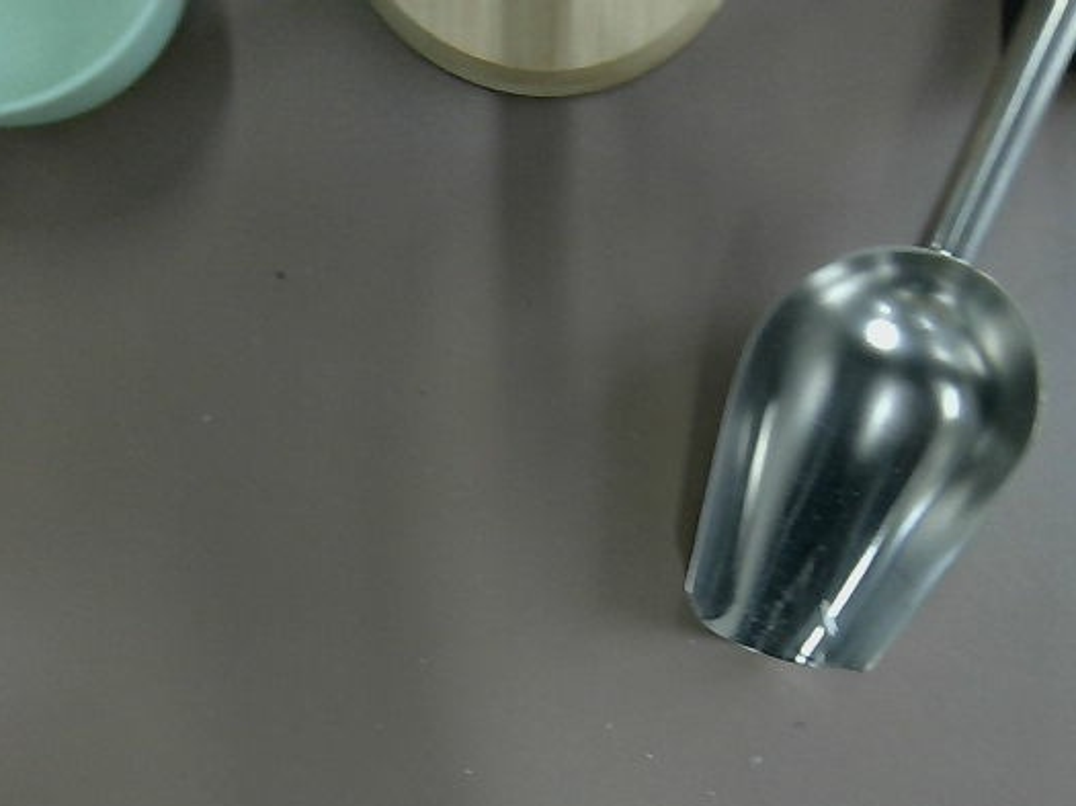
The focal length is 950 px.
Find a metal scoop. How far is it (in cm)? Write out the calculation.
Position in the image: (886, 388)
Opposite edges: (827, 267), (1036, 401)
Size in pixels = sqrt((1036 - 827)^2 + (401 - 267)^2) = 248 px
Real size: about 8.2 cm
Depth = focal length * real size / size in pixels = 950 * 8.2 / 248 = 31.4 cm
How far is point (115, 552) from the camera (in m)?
0.34
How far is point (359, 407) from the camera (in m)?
0.34
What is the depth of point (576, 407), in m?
0.34
